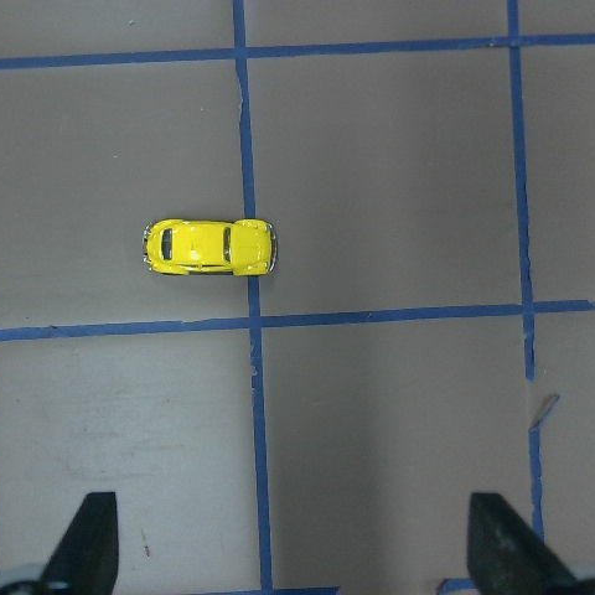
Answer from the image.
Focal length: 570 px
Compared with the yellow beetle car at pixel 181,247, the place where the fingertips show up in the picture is lower.
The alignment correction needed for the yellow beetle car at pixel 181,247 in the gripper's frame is 6.4cm left and 6.7cm up.
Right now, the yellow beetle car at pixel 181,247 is 33.4cm from the gripper tips.
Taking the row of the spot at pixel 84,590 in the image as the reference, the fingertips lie above it.
